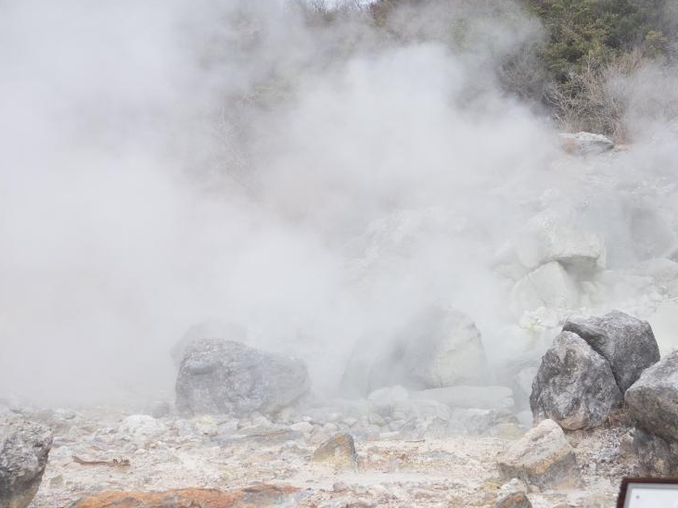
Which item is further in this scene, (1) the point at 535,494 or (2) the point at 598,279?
(2) the point at 598,279

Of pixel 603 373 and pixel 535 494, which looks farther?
pixel 603 373

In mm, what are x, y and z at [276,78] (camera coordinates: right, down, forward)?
(-863, -2615, 12270)

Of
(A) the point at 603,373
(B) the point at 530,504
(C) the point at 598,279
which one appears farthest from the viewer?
(C) the point at 598,279

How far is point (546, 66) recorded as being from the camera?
12.6 meters

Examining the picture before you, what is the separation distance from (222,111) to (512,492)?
8.82 meters

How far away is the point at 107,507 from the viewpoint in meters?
3.45

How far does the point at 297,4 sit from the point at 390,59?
3285 mm

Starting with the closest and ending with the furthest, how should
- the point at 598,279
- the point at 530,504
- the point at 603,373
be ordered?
the point at 530,504 → the point at 603,373 → the point at 598,279

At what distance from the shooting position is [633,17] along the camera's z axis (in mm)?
13126

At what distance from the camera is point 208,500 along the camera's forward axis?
3.57 m

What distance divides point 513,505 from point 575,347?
1479mm

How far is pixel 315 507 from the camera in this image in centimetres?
357

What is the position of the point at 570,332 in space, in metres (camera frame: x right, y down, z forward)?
(1.39, 0.47, 4.63)

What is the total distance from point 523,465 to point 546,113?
899cm

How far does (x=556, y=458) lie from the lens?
3694 mm

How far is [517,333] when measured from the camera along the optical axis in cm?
657

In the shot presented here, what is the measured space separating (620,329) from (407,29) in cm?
1076

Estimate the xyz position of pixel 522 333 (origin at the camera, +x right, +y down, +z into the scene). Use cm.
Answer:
(155, 67, 656)

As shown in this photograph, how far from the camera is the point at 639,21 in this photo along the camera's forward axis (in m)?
13.1

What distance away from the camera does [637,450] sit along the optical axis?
372 centimetres

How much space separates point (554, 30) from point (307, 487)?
11.6 m
